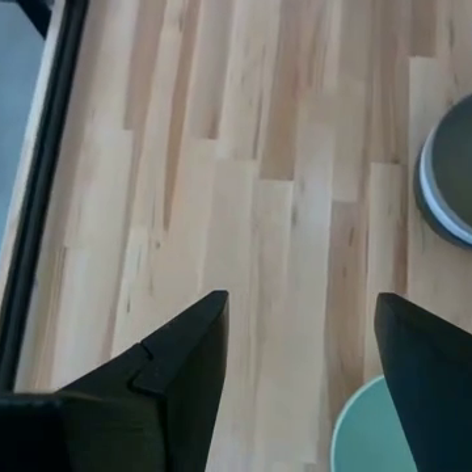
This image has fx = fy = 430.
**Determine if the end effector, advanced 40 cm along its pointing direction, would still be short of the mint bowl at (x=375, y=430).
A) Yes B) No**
B

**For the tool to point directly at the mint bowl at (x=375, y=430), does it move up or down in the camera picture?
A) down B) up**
A

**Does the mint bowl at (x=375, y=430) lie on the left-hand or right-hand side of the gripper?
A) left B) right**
B

